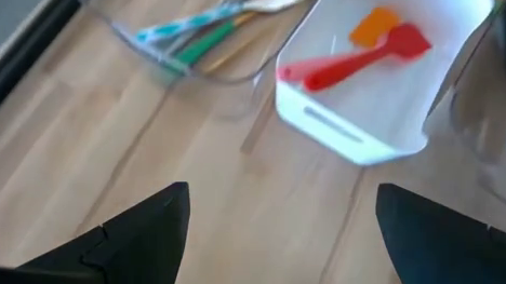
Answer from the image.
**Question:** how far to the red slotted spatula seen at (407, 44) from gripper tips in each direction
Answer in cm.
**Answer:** 15.0 cm right, 2.1 cm up and 28.0 cm forward

